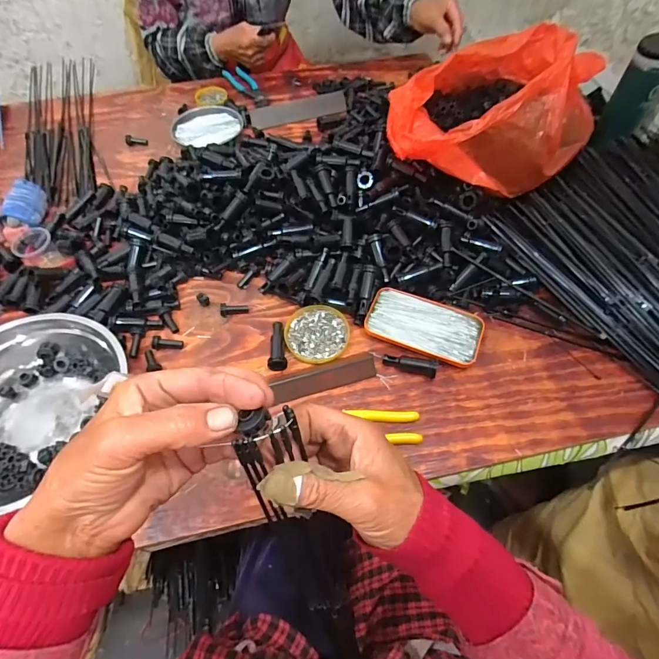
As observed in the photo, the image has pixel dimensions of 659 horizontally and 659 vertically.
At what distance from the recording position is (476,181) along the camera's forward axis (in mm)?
577

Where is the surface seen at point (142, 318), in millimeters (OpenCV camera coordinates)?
(-251, -15, 541)

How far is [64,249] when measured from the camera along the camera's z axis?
1.954 feet

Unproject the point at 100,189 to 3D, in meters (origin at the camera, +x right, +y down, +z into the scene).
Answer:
(-0.392, -0.239, 0.690)

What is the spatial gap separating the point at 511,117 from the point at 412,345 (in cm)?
32.1

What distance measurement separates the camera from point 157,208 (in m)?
0.620

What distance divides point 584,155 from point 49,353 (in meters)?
0.797

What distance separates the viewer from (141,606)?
1008 millimetres

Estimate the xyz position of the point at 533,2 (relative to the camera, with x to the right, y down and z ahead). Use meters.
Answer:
(0.468, -0.752, 0.929)

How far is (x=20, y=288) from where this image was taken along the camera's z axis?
0.566m

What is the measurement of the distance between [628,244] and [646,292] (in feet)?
0.245

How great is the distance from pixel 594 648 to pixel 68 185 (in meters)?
0.897

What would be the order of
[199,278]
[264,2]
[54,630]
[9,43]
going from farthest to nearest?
[9,43] > [264,2] > [199,278] > [54,630]

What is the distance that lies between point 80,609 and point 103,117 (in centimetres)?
91.6

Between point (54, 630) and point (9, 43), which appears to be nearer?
point (54, 630)

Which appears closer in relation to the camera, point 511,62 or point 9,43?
point 511,62

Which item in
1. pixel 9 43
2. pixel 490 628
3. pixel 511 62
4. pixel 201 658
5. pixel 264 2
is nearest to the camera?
pixel 490 628

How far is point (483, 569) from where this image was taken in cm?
25.3

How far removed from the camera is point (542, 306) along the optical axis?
53.6 centimetres

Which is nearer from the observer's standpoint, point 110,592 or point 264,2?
point 110,592

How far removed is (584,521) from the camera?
68.7 cm

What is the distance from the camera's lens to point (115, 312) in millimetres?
535

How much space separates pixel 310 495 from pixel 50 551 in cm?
13.9
